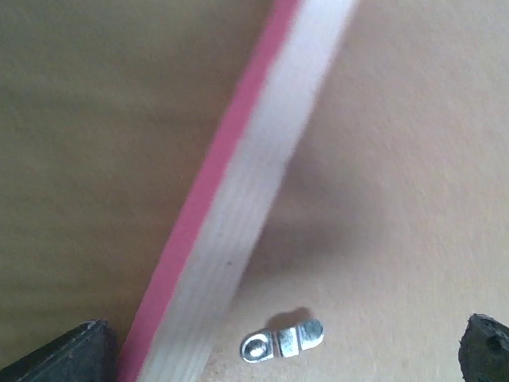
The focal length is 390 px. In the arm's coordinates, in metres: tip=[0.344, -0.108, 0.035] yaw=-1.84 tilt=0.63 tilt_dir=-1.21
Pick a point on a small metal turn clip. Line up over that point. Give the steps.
Small metal turn clip: pixel (303, 337)
Going straight down, the gripper lands at: (247, 312)
Offset right in the image ≈ 0.019 m
Offset up in the image ≈ -0.012 m
Image right, in the arm's axes = (cos(yaw), sin(yaw)) = (cos(-1.84), sin(-1.84)) = (-0.266, -0.964)
Image up, in the arm's axes = (-sin(yaw), cos(yaw)) = (0.964, -0.266)
Move = offset right × image right + offset up × image up = 0.019 × (-0.266, -0.964) + (-0.012) × (0.964, -0.266) = (-0.017, -0.015) m
Target = tip + move = (0.344, -0.108) + (-0.017, -0.015) = (0.327, -0.123) m
Distance to move = √((-0.017)² + (-0.015)²) = 0.023 m
Already lined up (within 0.02 m)? 0.023 ≥ 0.02, so no
